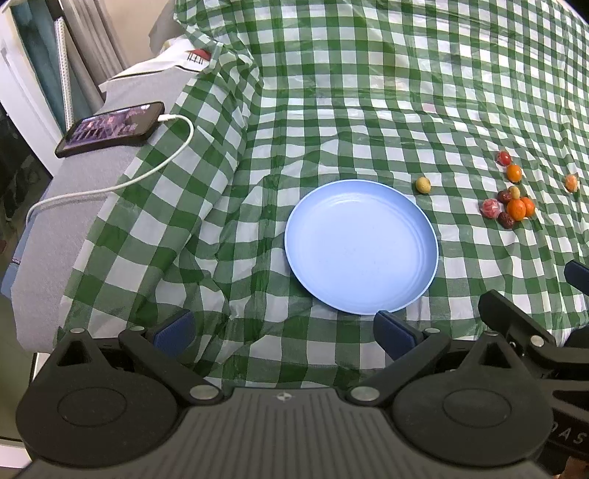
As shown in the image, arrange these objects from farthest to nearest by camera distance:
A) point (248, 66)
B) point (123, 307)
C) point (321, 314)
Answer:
1. point (248, 66)
2. point (321, 314)
3. point (123, 307)

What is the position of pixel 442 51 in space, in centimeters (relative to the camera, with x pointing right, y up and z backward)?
(36.4, 45.3, -43.9)

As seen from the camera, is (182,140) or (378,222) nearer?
(182,140)

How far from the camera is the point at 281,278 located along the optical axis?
1.041 feet

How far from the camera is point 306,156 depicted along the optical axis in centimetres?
43.3

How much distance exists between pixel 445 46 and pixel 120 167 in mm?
694

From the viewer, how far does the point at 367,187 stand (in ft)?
1.234

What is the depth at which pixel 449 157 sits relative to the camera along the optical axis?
423 mm

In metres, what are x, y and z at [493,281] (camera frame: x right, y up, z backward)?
(0.281, -0.049, -0.291)

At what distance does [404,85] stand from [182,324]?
639mm

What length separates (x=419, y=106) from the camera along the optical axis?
0.507 m

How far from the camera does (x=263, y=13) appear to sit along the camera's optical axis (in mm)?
430

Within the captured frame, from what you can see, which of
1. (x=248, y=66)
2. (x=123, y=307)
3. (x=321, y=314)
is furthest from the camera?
(x=248, y=66)

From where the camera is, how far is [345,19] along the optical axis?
0.429 meters

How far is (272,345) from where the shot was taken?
0.889ft

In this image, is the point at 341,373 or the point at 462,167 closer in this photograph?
the point at 341,373

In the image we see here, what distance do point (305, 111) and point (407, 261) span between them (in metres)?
0.371

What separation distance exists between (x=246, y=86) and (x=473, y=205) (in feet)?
1.582

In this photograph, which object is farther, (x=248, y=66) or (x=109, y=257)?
(x=248, y=66)

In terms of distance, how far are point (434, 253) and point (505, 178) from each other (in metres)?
0.289

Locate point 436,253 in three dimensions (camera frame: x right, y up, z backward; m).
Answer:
(0.188, -0.009, -0.306)

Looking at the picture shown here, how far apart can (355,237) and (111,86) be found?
47.5 cm

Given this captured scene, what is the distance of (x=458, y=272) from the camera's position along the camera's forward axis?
1.027 ft
